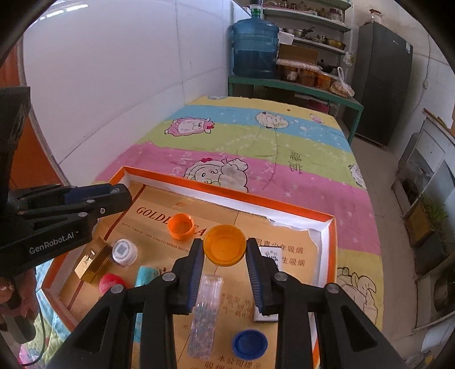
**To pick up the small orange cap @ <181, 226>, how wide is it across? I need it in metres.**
0.031 meters.

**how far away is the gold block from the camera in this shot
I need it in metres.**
0.146 meters.

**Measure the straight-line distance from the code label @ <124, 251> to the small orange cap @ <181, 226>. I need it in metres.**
0.073 meters.

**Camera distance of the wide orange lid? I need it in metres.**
0.118 meters.

